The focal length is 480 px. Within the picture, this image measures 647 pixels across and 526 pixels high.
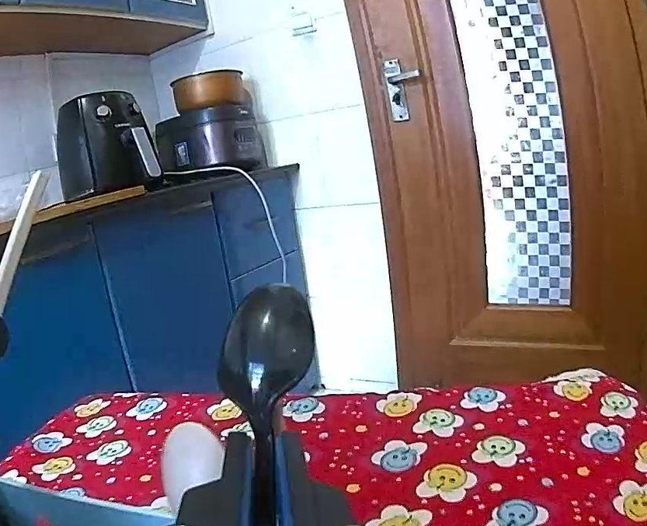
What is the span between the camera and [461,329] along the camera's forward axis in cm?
137.7

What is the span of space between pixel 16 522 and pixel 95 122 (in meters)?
1.081

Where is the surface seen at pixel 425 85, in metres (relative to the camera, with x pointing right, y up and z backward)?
(0.289, 0.494, -1.239)

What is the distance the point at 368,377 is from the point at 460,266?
0.513 metres

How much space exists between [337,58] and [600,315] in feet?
3.445

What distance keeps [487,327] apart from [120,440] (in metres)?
1.170

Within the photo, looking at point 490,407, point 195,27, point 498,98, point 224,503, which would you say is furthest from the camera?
point 195,27

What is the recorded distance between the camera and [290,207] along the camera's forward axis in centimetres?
149.5

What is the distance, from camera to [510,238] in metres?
1.263

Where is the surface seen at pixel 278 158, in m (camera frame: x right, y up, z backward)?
(-0.139, 0.340, -1.514)

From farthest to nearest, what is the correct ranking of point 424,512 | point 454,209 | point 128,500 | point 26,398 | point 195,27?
point 195,27, point 454,209, point 26,398, point 128,500, point 424,512

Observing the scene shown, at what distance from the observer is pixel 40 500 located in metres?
0.158

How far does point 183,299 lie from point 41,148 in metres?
0.684

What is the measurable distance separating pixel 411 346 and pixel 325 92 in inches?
32.24

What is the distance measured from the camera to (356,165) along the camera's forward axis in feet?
4.634

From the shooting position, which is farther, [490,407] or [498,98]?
[498,98]

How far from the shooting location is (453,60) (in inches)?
46.85

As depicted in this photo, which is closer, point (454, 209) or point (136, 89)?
point (454, 209)

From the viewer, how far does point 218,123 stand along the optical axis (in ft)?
4.282

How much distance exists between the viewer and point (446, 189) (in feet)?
4.252

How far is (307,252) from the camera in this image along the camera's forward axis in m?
1.561

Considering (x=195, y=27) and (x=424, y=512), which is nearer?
(x=424, y=512)

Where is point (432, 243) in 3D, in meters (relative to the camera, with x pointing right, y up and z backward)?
(0.314, 0.060, -1.355)
